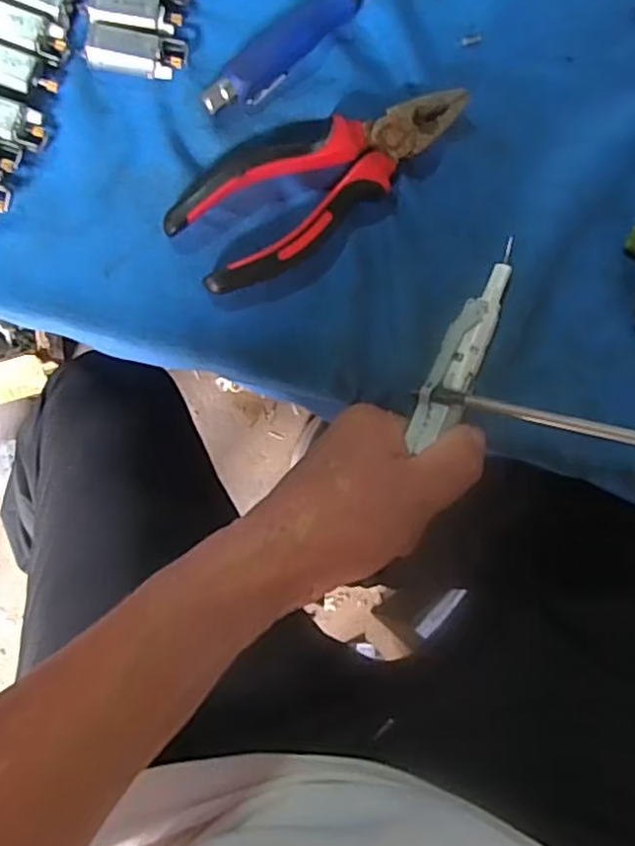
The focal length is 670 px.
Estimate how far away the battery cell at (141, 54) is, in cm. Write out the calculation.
Endpoints: (85, 42), (184, 60)
Physical size ≈ 4.9 cm
Size in pixels = sqrt((184 - 85)^2 + (60 - 42)^2) = 101 px
Distance = focal length * physical size / size in pixels = 670 * 4.9 / 101 = 32.5 cm
